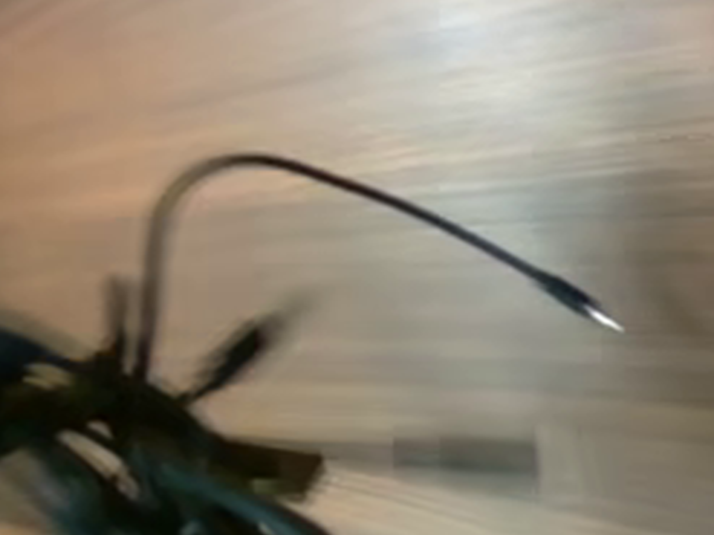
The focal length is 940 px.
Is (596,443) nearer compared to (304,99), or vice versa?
(596,443)

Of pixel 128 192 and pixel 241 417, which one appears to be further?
pixel 128 192

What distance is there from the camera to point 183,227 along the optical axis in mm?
486

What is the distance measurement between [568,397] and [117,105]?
297 millimetres

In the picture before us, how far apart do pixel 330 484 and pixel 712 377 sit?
0.197 metres

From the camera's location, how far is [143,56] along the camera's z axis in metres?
0.492

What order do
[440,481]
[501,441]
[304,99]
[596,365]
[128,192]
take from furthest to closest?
[128,192] > [304,99] > [440,481] > [501,441] > [596,365]

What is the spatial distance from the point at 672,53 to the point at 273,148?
0.192m

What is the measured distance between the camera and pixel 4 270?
619mm

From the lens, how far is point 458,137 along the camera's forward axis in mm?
363

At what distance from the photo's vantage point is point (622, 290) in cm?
32.1

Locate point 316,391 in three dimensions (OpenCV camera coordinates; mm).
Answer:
(-18, 58, 432)

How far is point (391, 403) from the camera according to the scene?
1.318 ft

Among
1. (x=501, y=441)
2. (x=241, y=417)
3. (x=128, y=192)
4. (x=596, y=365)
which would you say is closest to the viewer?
(x=596, y=365)

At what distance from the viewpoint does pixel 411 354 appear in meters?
0.391

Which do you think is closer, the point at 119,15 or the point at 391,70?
the point at 391,70

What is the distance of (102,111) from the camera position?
0.521 metres

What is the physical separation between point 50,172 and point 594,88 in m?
0.355

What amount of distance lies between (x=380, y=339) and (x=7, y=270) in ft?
1.040

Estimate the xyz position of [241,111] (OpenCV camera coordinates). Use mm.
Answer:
(-52, -71, 447)

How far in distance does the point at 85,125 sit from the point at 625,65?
32.6 cm

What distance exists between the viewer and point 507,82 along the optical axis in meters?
0.345

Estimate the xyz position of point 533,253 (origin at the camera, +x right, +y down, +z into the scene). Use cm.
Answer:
(6.6, -0.5, 34.5)
